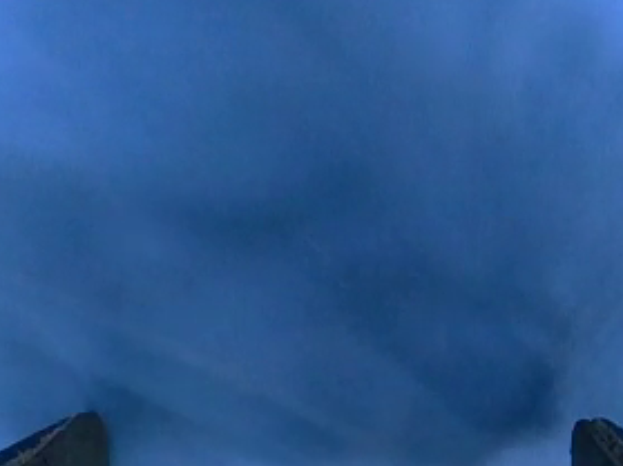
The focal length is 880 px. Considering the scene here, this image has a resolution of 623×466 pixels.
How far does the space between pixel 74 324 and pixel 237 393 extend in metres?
0.029

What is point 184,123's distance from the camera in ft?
0.428

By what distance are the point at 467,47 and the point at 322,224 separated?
0.110ft

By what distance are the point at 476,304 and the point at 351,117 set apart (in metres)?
0.037

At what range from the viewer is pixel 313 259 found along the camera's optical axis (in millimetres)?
139

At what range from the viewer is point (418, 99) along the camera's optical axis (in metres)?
0.129

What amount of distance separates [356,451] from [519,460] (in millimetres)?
30

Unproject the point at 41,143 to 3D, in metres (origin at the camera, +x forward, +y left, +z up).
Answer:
(0.132, 0.039, 0.013)

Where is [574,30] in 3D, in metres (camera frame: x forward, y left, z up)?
(0.125, -0.037, 0.028)

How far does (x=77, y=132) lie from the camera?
0.131 m

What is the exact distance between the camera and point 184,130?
5.15 inches

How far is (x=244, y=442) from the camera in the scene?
15.2cm

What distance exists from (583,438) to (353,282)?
45mm

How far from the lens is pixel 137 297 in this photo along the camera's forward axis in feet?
0.464

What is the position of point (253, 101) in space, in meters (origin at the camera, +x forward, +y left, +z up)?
(0.129, 0.008, 0.018)

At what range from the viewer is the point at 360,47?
126 millimetres

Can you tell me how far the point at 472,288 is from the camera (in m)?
0.141
